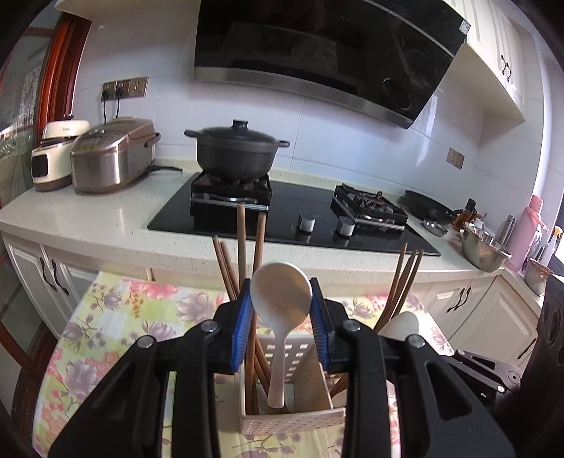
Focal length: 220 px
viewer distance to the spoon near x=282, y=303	0.118 m.
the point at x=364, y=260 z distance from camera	0.449 m.
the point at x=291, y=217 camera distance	0.563 m.
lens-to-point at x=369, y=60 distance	0.534 m.
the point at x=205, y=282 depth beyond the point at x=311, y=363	0.203 m.
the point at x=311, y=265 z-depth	0.398 m.
